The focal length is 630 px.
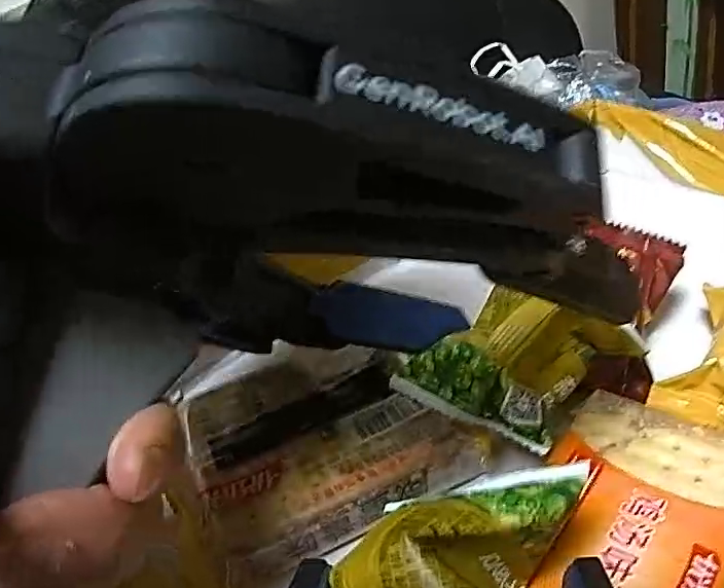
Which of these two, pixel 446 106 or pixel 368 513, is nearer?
pixel 446 106

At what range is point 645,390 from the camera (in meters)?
0.168

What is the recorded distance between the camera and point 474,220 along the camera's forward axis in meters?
0.101

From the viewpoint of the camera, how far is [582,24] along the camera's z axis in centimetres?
160.5

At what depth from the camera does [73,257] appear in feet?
0.298

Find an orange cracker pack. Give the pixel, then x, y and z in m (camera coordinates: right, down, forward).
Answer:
(659,529), at (0.069, 0.054, 0.128)

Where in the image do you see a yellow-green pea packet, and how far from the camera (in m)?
[506,354], 0.170 m

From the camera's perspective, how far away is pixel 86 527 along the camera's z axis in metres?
0.091

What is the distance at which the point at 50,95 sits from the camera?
0.075 m

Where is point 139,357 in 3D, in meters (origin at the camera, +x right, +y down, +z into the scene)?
(-0.038, 0.009, 0.102)

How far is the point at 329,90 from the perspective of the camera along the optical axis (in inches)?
3.16

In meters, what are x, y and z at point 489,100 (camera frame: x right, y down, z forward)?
(0.018, -0.030, 0.091)

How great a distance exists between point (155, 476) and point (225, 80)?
63mm

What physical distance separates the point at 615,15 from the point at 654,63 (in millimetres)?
241

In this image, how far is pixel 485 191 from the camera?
9.4 cm

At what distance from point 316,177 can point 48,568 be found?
0.241 ft

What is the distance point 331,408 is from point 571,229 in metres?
0.107

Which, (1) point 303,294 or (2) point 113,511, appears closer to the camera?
(2) point 113,511

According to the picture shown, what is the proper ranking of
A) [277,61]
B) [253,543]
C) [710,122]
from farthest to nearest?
[710,122]
[253,543]
[277,61]
